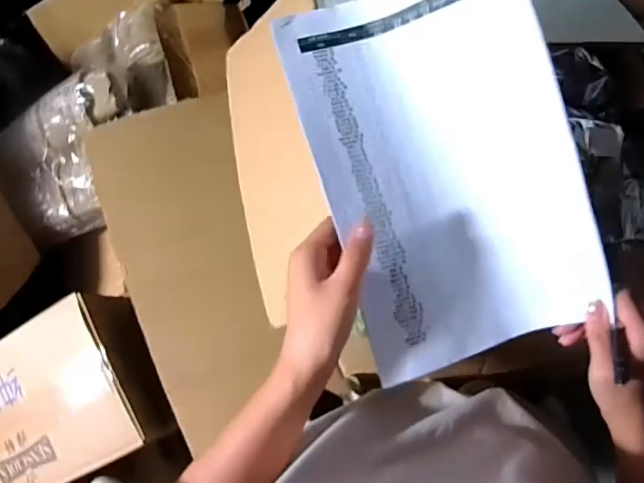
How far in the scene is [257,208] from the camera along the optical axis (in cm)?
56.9

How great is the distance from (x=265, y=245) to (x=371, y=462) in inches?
10.63

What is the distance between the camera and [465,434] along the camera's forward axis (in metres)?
0.400

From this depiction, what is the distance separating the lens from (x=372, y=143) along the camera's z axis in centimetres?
42.0

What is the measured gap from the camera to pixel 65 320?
681mm

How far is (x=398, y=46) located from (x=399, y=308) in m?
0.200

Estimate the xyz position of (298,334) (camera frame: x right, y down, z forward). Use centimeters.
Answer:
(-1.6, 6.3, 37.9)

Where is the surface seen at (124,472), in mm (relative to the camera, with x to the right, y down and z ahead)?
(-323, 363, 804)

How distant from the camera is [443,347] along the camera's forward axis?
40.8cm

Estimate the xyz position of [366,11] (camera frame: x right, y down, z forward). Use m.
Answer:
(0.032, -0.182, 0.416)

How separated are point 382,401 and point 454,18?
29.1 centimetres

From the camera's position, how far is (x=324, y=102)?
16.47 inches

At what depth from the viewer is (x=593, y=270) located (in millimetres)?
372

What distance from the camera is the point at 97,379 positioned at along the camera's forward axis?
65.9 centimetres

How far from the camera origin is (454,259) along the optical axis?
1.385 ft
